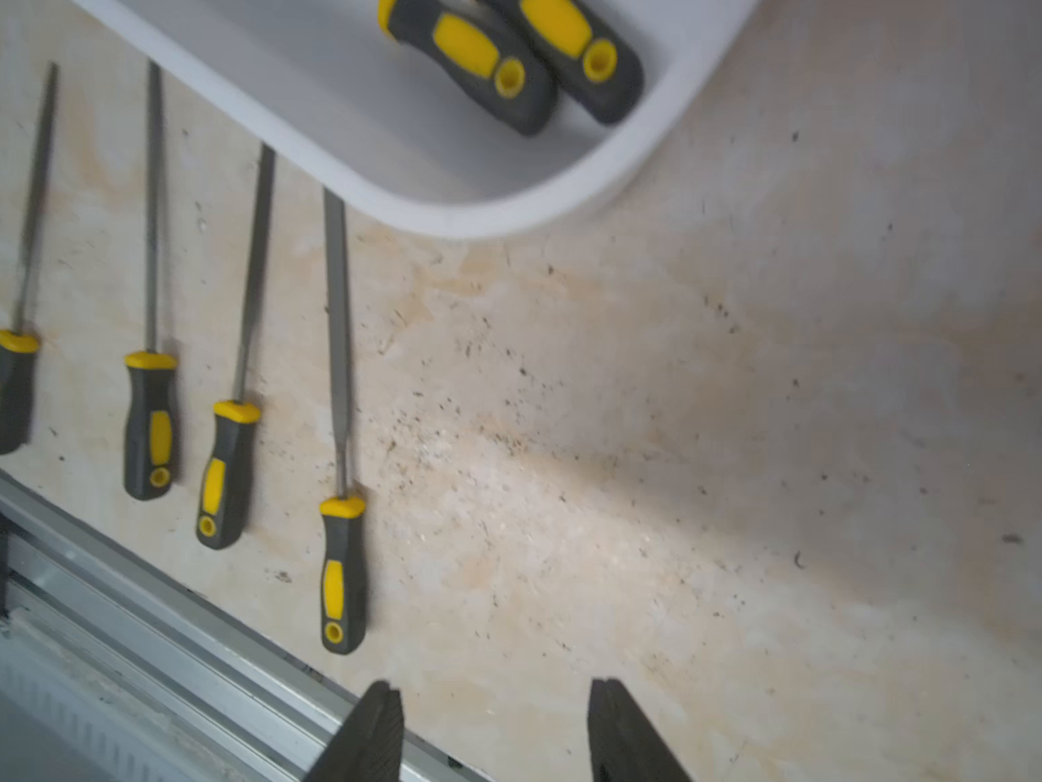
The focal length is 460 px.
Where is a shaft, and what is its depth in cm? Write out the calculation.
Pixel: (39, 181)
Edges: (17, 333), (55, 64)
Apparent span = √((55 - 17)² + (333 - 64)²) = 272 px
True span ≈ 11.8 cm
Distance from the camera = focal length · true span / apparent span = 460 · 11.8 / 272 = 20.0 cm
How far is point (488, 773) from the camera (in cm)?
19.2
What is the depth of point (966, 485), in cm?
12.3
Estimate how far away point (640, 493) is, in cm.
15.0
